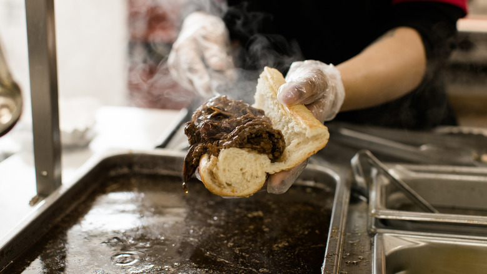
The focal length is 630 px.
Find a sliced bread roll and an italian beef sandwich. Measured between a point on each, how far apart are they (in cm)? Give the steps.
Sliced bread roll: at (254, 163), depth ≈ 73.2 cm
Italian beef sandwich: at (250, 139), depth ≈ 72.7 cm
Gap across the image ≈ 2.8 cm
Depth gap = 73.2 - 72.7 = 0.5 cm
Distance = √(gap across the image² + depth gap²) = √(2.8² + 0.5²) = 2.8 cm
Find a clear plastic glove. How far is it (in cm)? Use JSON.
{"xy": [314, 97], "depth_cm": 79.7}
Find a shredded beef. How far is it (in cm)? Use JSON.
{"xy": [229, 132], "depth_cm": 74.9}
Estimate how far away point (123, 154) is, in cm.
99.6
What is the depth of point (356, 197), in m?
0.91
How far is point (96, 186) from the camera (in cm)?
93.9
